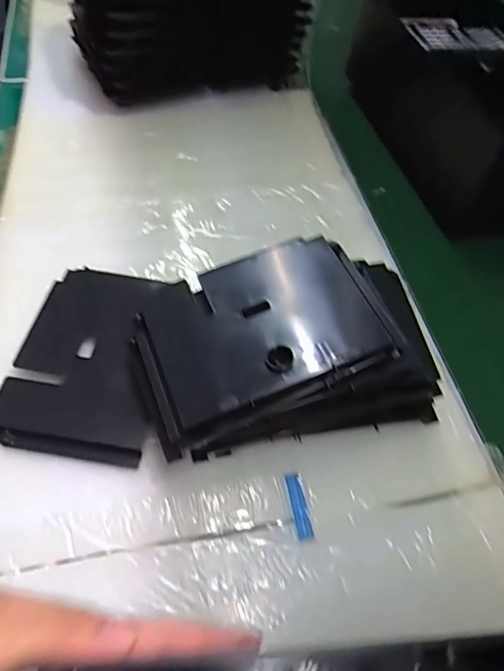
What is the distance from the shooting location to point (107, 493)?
0.365m

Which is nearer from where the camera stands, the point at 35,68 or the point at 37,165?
the point at 37,165

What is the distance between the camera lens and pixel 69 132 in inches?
23.84

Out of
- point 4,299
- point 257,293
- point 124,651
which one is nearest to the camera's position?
point 124,651

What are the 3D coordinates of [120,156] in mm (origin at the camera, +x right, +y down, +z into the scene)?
(-160, -217, 591)

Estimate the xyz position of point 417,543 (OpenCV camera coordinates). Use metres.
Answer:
(0.122, 0.153, 0.359)

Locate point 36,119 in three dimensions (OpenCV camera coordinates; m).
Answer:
(-0.277, -0.278, 0.626)

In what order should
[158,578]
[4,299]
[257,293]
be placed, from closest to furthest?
[158,578] < [257,293] < [4,299]

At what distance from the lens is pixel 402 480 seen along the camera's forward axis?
0.388m

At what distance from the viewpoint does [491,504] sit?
383mm

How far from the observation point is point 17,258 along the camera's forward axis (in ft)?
1.595

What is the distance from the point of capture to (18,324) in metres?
0.430

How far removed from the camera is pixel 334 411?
0.378 m

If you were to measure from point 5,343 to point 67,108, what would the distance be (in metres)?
0.369

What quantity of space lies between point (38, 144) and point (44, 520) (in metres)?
0.457

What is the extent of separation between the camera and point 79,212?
1.760 ft

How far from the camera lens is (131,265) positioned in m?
0.491

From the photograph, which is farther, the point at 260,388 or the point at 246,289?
the point at 246,289

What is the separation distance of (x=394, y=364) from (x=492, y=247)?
360mm

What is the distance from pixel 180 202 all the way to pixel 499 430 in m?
0.556

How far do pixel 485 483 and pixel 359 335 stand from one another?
165 millimetres

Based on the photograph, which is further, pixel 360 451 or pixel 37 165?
pixel 37 165

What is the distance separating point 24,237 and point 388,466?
42.0 cm
